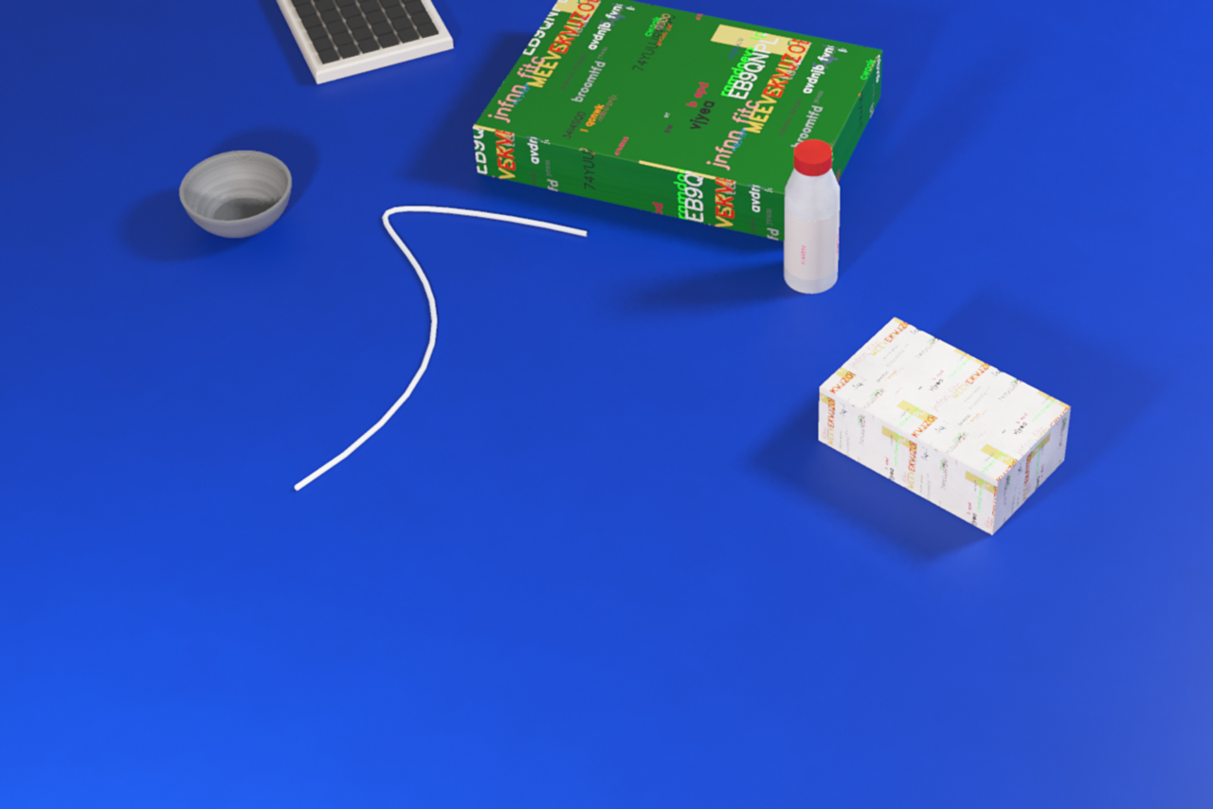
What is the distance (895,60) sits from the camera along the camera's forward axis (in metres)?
2.22

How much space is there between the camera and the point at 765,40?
216.4 centimetres

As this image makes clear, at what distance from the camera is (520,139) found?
208.7 centimetres

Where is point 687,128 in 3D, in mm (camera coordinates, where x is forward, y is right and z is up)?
(2082, 68, 234)

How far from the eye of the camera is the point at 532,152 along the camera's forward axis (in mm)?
2092

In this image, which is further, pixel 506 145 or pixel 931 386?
pixel 506 145

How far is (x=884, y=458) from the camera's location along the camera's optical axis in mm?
1847

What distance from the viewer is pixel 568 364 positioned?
196.2cm

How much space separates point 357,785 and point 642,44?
78.2cm

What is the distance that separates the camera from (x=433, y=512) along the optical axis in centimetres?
185.6

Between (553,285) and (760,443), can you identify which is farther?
(553,285)

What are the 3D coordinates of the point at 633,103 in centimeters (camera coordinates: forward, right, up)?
(210.9, 2.3, 25.8)

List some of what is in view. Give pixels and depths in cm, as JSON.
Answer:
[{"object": "box", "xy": [675, 111], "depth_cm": 209.9}]

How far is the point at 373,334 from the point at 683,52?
393 millimetres

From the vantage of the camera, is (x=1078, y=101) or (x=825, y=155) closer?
(x=825, y=155)

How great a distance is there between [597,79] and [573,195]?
109mm

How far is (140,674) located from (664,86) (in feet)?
2.31

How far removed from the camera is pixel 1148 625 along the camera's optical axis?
1748 mm
